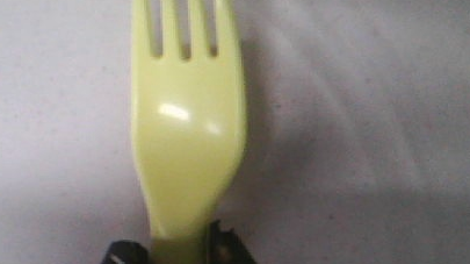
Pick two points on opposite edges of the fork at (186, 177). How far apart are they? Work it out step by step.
Real size: about 1.9 cm
Endpoints: (139, 177), (232, 177)
Size in the image = 232 - 139 = 93 px
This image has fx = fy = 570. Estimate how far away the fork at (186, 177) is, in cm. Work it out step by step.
Distance from the camera = focal length * real size / size in the image = 570 * 1.9 / 93 = 11.6 cm
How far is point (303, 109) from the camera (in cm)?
13.1
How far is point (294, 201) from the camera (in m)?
0.131
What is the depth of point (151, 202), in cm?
11.5
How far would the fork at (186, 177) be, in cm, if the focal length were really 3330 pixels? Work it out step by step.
Distance from the camera = focal length * real size / size in the image = 3330 * 1.9 / 93 = 68.0 cm
